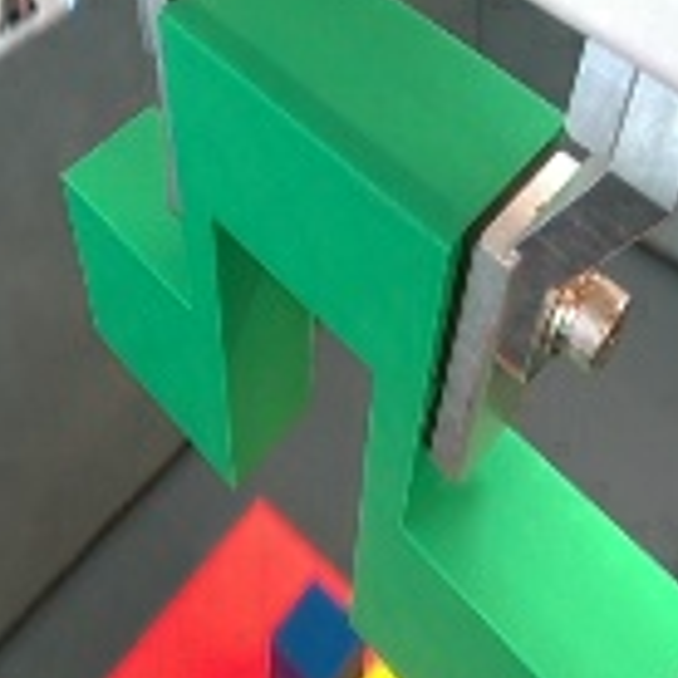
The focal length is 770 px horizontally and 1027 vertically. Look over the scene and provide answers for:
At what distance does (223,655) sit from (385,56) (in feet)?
0.91

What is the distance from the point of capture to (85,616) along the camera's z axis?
0.43 m

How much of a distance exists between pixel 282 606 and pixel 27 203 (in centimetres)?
22.8

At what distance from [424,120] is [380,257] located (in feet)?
0.06

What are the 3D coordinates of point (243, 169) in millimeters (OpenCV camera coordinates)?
(-18, -23, 145)

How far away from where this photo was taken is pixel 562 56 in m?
0.64

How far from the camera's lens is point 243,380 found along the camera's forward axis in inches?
7.81

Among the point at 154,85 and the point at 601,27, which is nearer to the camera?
the point at 601,27

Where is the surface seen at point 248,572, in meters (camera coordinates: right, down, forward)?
(-0.047, 0.090, 0.388)

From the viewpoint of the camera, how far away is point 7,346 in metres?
0.43

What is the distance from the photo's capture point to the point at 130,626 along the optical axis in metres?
0.43

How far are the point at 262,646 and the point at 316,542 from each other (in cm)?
10.1

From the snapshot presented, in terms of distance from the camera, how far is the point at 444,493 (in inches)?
6.51

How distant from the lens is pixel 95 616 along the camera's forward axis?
1.409 ft

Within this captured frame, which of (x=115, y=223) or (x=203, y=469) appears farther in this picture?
(x=203, y=469)

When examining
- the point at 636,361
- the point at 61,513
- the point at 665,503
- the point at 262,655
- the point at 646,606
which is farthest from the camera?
the point at 636,361

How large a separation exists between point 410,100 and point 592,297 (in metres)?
0.04

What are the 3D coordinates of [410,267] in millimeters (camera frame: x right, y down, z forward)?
(11, -8, 123)

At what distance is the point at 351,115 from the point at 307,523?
14.12 inches

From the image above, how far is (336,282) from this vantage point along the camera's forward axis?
0.14m

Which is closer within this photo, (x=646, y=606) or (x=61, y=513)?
(x=646, y=606)

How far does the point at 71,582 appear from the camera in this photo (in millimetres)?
440

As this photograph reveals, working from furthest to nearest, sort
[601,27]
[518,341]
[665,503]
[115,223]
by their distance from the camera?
[665,503]
[115,223]
[518,341]
[601,27]
